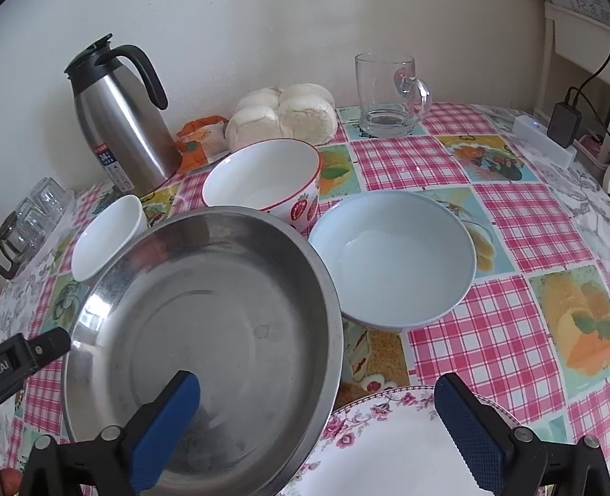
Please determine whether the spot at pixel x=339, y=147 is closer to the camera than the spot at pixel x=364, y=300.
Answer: No
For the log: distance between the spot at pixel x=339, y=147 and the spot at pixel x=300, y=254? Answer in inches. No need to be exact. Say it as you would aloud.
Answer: Nine inches
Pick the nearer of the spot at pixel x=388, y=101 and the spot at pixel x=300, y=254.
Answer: The spot at pixel x=300, y=254
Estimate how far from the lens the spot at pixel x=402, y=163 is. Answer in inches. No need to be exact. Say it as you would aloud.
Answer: Thirteen inches
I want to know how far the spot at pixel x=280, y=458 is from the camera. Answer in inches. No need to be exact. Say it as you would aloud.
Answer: Four inches
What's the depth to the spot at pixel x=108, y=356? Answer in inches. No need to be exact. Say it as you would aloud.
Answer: Seven inches
